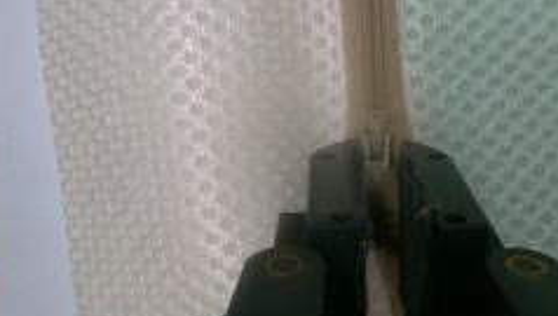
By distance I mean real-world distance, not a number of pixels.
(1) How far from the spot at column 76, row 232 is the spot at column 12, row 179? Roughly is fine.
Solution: 2 cm
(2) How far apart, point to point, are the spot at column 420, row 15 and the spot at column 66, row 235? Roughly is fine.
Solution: 10 cm
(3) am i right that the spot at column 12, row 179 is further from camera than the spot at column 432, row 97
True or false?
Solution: true
